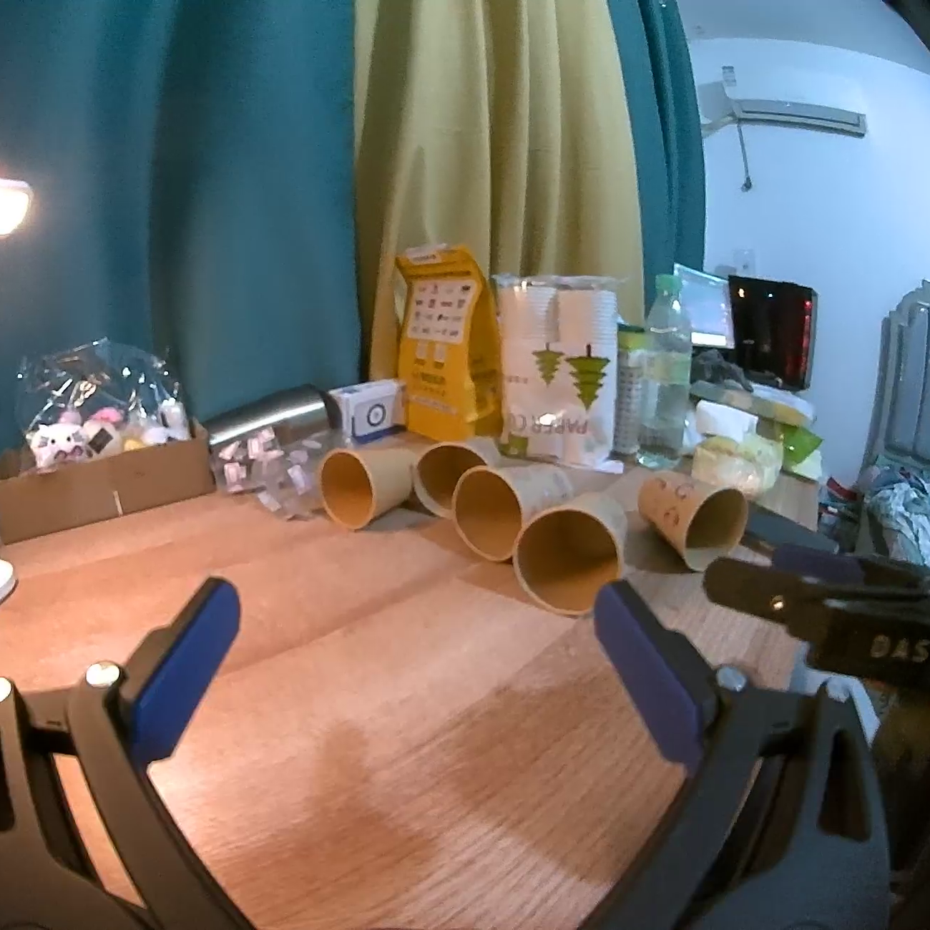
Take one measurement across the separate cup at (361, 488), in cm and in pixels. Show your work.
Physical size ≈ 8.2 cm
Endpoints: (320, 489), (412, 488)
Size in the image = √((412 − 320)² + (489 − 488)²) = 92 px
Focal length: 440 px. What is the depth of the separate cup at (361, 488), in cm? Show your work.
Depth = focal length × physical size ÷ size in the image = 440 × 8.2 ÷ 92 = 39.2 cm
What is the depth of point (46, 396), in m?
0.344
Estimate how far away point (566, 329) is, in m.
0.461
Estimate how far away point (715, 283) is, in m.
1.344
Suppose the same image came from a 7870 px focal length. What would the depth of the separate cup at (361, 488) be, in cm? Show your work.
Depth = focal length × physical size ÷ size in the image = 7870 × 8.2 ÷ 92 = 701.5 cm
